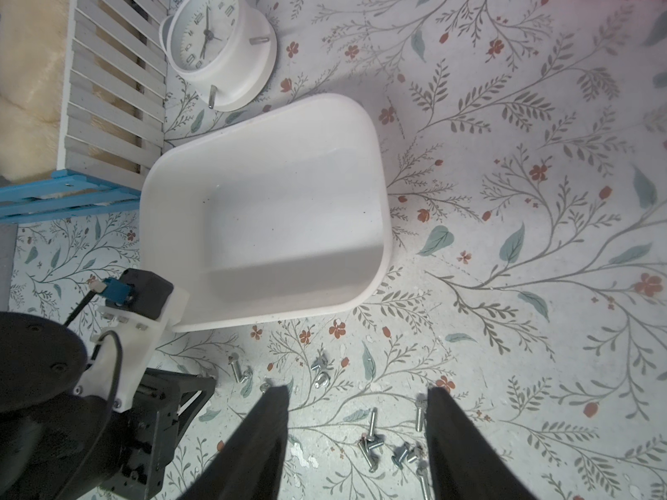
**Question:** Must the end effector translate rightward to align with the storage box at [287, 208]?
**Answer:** No

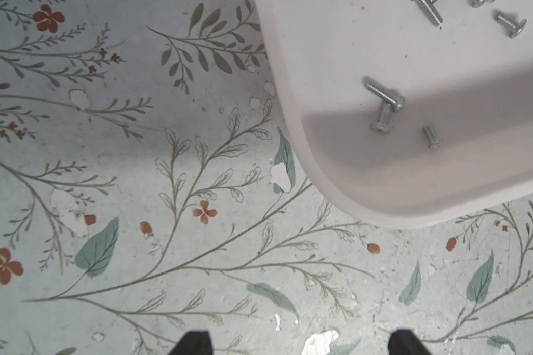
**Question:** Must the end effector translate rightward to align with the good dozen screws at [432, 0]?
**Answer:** Yes

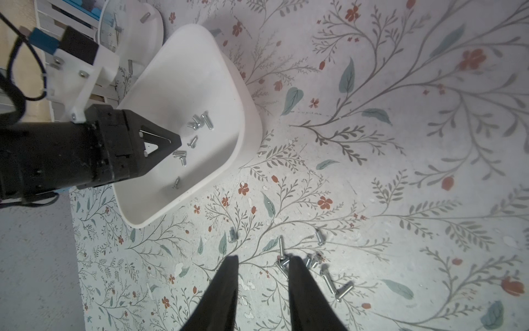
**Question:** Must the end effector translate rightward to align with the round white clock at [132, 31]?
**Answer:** No

